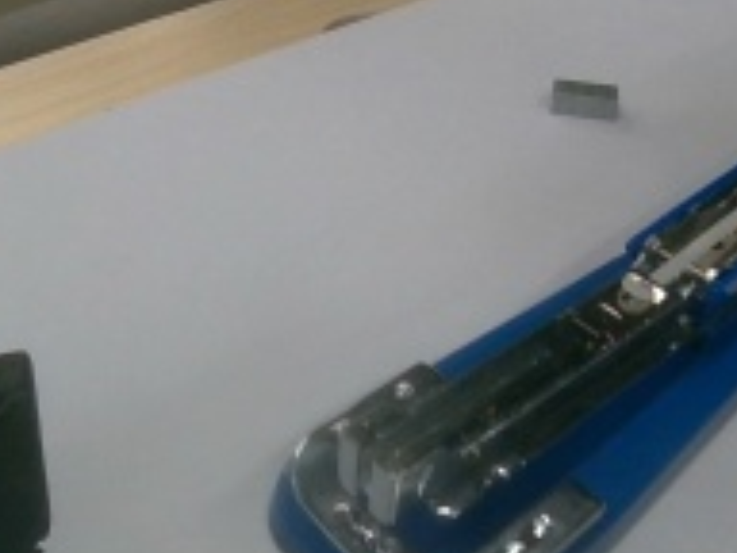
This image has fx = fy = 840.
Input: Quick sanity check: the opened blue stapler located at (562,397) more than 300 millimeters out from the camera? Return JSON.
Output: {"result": false}
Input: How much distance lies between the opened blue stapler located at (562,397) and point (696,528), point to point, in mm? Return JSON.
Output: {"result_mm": 44}
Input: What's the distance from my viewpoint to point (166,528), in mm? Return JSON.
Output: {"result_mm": 175}
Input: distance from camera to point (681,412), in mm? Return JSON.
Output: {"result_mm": 195}
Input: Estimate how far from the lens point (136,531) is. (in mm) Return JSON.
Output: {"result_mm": 174}
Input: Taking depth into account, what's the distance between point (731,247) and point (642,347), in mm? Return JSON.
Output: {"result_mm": 38}
